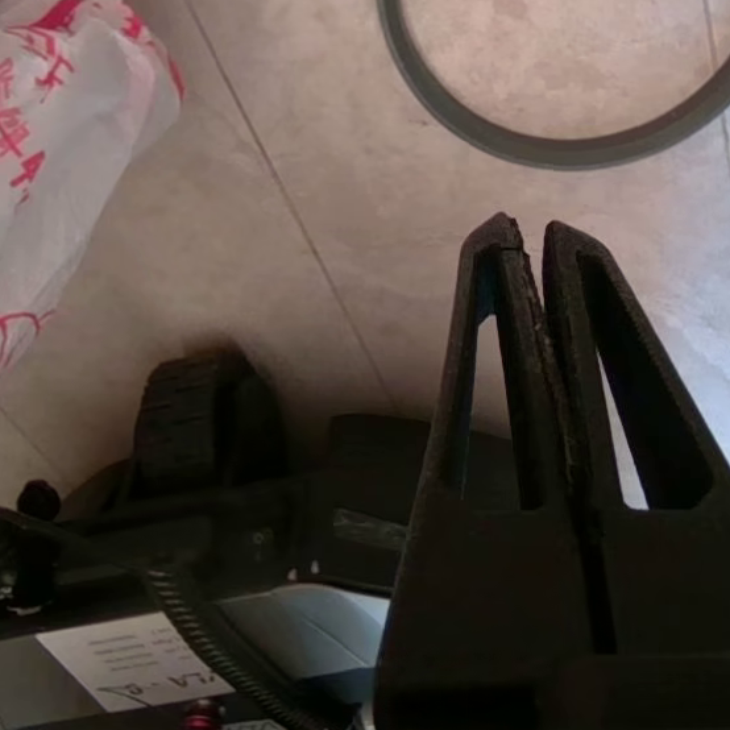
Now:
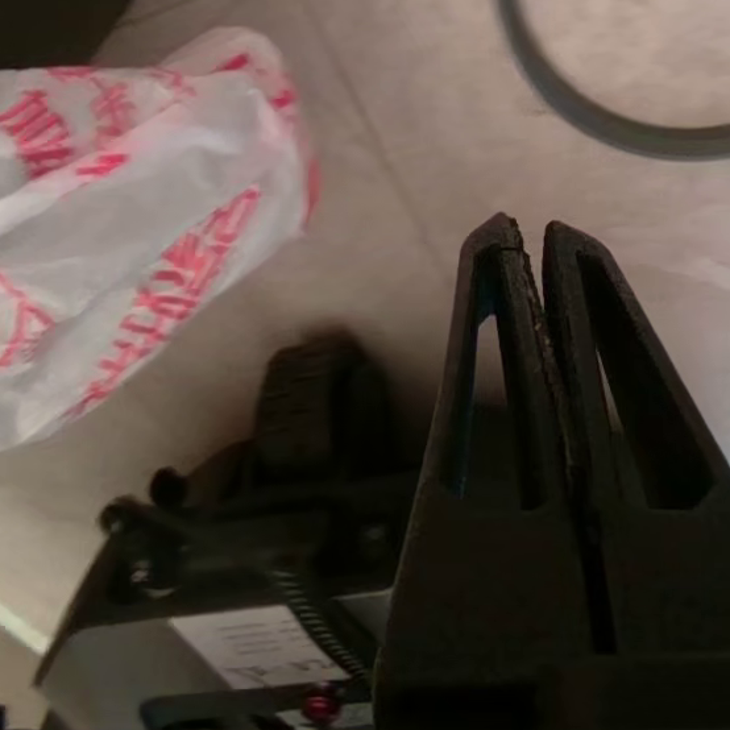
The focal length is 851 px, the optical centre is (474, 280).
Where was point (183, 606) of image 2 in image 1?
[52, 621]
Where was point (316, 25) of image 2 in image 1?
[202, 30]
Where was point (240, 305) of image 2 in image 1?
[121, 318]
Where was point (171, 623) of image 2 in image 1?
[38, 640]
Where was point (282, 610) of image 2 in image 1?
[159, 619]
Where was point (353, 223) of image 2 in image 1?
[239, 232]
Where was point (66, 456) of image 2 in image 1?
out of view
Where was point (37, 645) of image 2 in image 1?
out of view
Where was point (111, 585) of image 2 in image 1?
out of view
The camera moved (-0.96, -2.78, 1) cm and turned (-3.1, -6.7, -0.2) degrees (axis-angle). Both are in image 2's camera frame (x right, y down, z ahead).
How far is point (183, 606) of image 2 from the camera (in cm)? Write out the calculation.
Same point in image 1: (52, 621)
Lens distortion: small
With the camera's turn undone = (52, 621) rotated by (3.1, 6.7, 0.2) degrees = (175, 553)
Parallax in y = 553 - 606 = -53 px
Pixels from centre = 553 - 280 = 273 px
Depth = (focal length * move down - pixels from centre * move ahead) / parallax = (851 * (-2.78) - 273 * 1) / (-53) = (-2365.78 - 273) / (-53) = -2638.78 / (-53) = 49.8 cm
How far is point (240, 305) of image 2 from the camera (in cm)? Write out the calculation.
Same point in image 1: (121, 318)
Lens distortion: small
With the camera's turn undone = (121, 318) rotated by (3.1, 6.7, 0.2) degrees = (233, 270)
Parallax in y = 270 - 305 = -35 px
Pixels from centre = 270 - 280 = -10 px
Depth = (focal length * move down - pixels from centre * move ahead) / parallax = (851 * (-2.78) - (-10) * 1) / (-35) = (-2365.78 - (-10)) / (-35) = -2355.78 / (-35) = 67.3 cm
